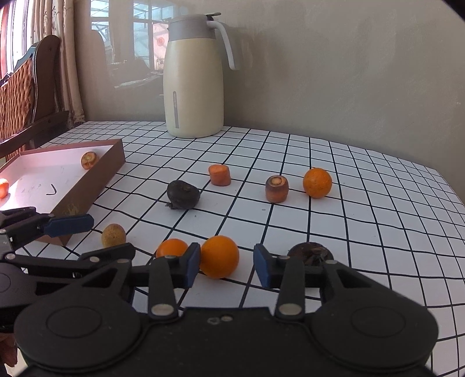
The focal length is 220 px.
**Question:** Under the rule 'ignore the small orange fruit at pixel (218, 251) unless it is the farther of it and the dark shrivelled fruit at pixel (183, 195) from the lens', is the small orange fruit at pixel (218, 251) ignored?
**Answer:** yes

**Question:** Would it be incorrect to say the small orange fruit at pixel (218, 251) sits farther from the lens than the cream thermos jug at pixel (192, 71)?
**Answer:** yes

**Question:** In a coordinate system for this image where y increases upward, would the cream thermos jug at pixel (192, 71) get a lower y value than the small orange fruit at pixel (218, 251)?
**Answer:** no

